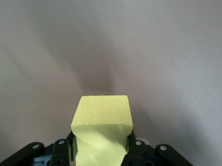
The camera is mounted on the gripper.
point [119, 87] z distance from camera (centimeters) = 27
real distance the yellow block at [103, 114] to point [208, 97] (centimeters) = 21
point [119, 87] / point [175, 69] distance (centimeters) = 11
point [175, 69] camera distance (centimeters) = 24
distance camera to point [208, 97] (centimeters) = 24
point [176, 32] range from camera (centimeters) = 22
